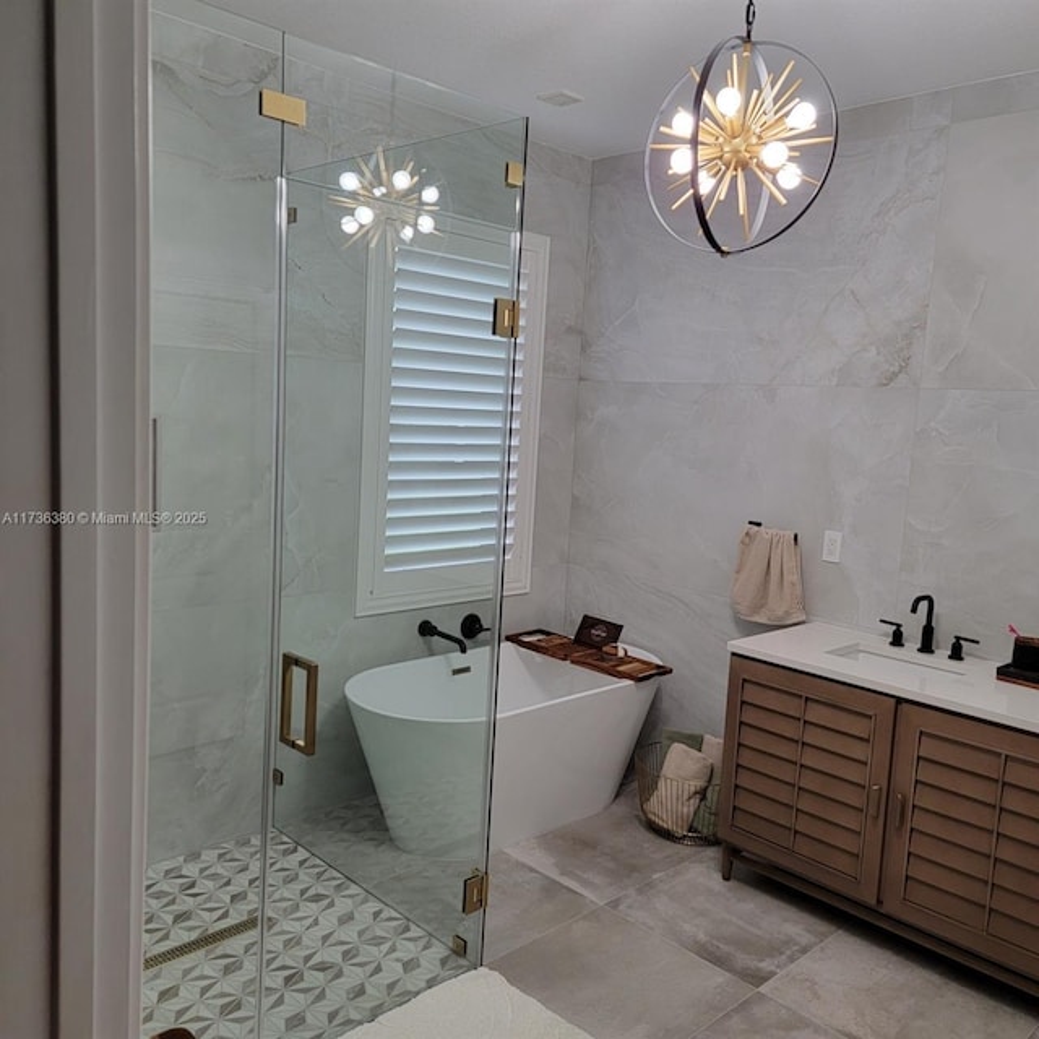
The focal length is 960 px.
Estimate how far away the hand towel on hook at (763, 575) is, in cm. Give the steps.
Opposite edges: (768, 527), (768, 627)
True size ~ 38.7 cm
Size in the image = 627 - 527 = 100 px
Distance from the camera = focal length * true size / size in the image = 960 * 38.7 / 100 = 371.5 cm
